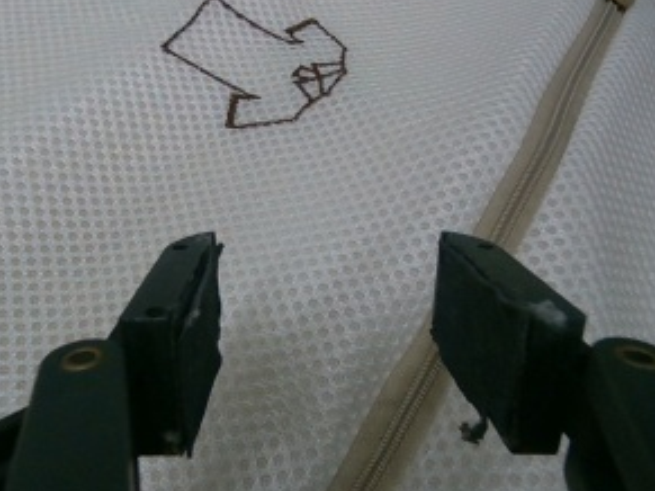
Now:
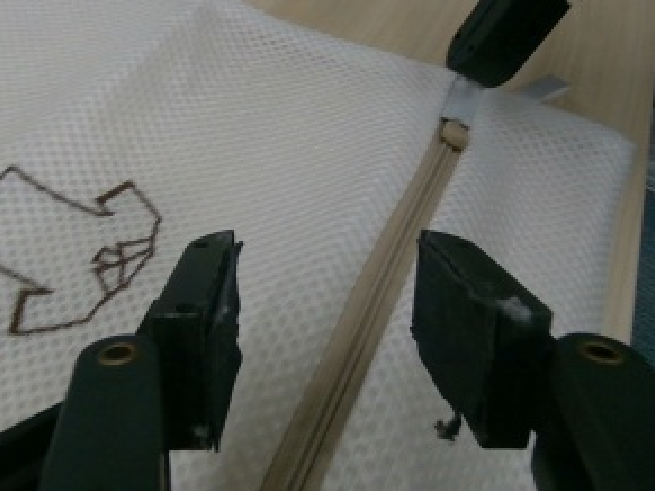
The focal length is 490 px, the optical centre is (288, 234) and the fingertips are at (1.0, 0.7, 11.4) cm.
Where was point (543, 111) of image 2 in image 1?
out of view
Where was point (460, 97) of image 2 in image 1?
out of view
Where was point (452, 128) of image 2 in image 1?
out of view
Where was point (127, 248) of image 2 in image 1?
[321, 68]
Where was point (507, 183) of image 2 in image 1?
out of view
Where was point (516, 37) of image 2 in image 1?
out of view
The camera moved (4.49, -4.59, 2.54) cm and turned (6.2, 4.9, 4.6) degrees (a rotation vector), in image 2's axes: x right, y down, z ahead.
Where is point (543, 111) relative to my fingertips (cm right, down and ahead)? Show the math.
Same point in image 1: out of view, so can't triangulate
Estimated depth ≈ 21.2 cm
Right of the camera = (x − centre x) × depth ÷ focal length = (543 − 288) × 21.2 ÷ 490 = 11.0 cm
Down from the camera = (y − centre y) × depth ÷ focal length = (111 − 234) × 21.2 ÷ 490 = -5.3 cm
From the fingertips = (right, down, depth) − fingertips = (11.0, -5.3, 21.2) − (1.0, 0.7, 11.4) = (10.0, -6.0, 9.8) cm
Is that point where the fingertips would close? no
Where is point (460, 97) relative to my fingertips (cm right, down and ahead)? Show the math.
Same point in image 1: out of view, so can't triangulate
Estimated depth ≈ 21.3 cm
Right of the camera = (x − centre x) × depth ÷ focal length = (460 − 288) × 21.3 ÷ 490 = 7.5 cm
Down from the camera = (y − centre y) × depth ÷ focal length = (97 − 234) × 21.3 ÷ 490 = -6.0 cm
From the fingertips = (right, down, depth) − fingertips = (7.5, -6.0, 21.3) − (1.0, 0.7, 11.4) = (6.5, -6.7, 9.9) cm
Is that point where the fingertips would close? no
